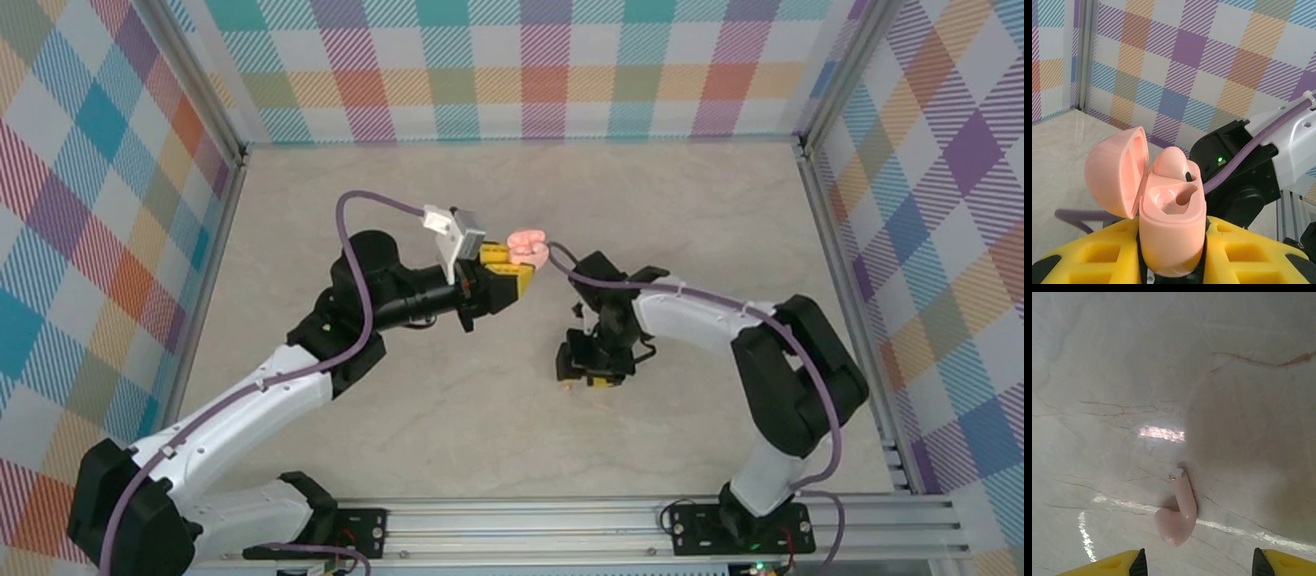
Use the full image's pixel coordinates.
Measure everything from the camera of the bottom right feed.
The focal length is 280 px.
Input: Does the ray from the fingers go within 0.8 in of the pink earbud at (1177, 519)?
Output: yes
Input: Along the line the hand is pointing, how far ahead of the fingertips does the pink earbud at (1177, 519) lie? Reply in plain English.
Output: Along where the gripper points, the separation between its tips and the pink earbud at (1177, 519) is 0.017 m.
